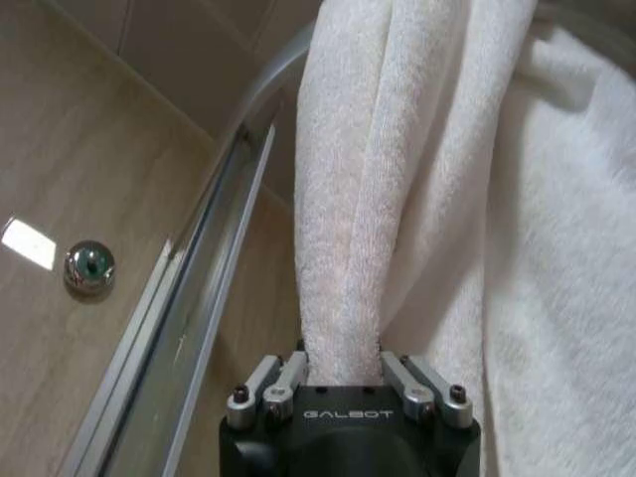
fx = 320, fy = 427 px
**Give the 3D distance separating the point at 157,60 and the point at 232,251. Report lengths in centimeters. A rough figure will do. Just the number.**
74

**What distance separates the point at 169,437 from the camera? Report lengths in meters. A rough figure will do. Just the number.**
0.26

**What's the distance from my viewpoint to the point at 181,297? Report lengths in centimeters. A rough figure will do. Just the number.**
36

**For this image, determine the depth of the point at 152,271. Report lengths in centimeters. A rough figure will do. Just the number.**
75

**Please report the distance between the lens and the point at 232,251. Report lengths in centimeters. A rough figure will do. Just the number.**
36

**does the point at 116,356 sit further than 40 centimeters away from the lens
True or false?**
true

